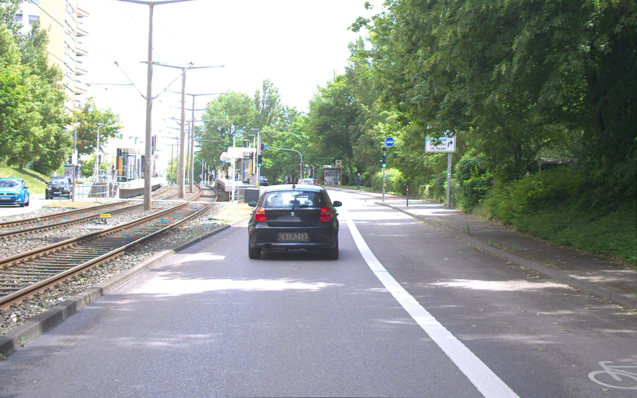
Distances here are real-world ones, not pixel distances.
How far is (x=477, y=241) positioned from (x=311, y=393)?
66.1 ft

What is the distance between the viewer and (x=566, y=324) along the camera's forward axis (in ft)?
40.3

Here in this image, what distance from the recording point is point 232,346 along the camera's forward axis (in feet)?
34.1

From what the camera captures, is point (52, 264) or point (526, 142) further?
point (526, 142)

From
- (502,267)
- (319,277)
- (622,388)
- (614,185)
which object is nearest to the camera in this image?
(622,388)

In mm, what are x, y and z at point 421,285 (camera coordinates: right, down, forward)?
(1532, 1311, 16623)

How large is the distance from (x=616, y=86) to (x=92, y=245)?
12.8 meters

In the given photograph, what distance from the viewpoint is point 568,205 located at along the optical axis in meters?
30.9

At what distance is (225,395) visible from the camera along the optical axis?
8013mm

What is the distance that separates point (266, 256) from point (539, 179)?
14.2m

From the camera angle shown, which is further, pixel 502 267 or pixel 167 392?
pixel 502 267

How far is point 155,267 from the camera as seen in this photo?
62.8 feet

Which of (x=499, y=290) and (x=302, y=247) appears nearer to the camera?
(x=499, y=290)

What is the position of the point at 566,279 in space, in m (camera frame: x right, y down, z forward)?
(3.87, 1.30, 17.60)

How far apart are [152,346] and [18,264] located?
998 centimetres

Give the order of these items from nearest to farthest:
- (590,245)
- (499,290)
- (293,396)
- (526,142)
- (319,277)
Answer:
(293,396) < (499,290) < (319,277) < (590,245) < (526,142)

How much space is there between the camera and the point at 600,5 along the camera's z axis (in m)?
17.3

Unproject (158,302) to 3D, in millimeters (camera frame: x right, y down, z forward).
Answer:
(-1946, 1313, 13967)

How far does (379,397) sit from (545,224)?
21308 millimetres

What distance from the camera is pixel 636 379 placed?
8.88 m

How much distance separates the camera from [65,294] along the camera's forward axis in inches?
588

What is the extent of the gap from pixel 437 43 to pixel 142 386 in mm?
14578

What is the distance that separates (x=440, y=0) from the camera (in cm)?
1963
